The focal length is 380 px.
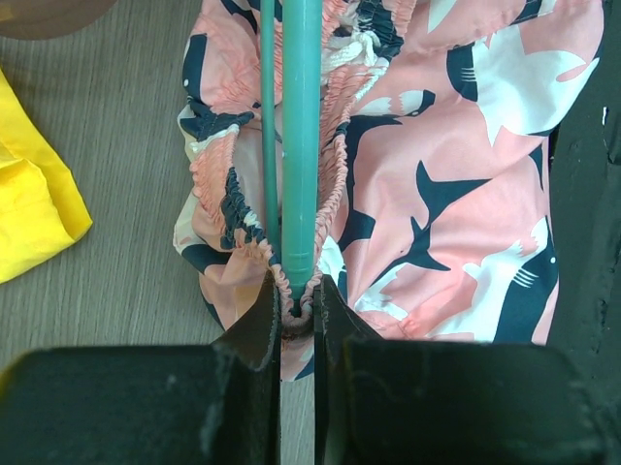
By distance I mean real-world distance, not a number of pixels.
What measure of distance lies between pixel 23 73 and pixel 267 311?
24.6 cm

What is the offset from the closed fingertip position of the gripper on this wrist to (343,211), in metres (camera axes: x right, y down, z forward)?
(0.021, -0.031, 0.060)

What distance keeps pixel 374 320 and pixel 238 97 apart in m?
0.144

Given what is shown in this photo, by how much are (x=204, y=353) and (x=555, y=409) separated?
30 mm

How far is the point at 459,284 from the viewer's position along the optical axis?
231mm

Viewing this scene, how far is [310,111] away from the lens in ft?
0.365

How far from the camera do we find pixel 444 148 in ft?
0.693

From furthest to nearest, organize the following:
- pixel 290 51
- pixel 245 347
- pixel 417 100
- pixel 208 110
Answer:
pixel 417 100 > pixel 208 110 > pixel 290 51 > pixel 245 347

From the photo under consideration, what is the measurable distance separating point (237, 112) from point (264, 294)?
0.100m

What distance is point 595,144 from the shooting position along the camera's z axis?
26.3 cm

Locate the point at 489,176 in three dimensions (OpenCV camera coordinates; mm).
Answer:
(105, -34, 223)

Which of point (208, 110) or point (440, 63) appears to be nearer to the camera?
point (208, 110)

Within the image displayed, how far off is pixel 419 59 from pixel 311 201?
162mm

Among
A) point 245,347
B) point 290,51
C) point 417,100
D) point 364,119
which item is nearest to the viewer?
point 245,347

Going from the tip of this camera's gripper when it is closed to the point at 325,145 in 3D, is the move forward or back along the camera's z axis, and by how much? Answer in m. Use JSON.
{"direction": "forward", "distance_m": 0.022}

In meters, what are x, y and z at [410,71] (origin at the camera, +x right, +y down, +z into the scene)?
(0.061, -0.101, 0.233)

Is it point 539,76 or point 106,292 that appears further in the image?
point 106,292

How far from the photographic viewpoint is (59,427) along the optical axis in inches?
1.18

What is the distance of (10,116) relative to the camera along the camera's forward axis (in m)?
0.215

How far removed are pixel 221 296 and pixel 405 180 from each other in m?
0.114

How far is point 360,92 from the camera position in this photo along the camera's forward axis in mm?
186

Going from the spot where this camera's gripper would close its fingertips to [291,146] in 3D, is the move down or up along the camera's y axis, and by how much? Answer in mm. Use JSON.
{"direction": "up", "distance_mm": 44}

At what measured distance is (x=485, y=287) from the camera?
0.231 metres

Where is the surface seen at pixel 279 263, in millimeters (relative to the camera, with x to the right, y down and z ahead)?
(-10, 10, 127)

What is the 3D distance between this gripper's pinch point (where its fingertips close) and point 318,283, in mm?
22

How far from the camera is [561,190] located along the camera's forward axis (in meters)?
0.264

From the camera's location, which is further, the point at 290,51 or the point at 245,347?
the point at 290,51
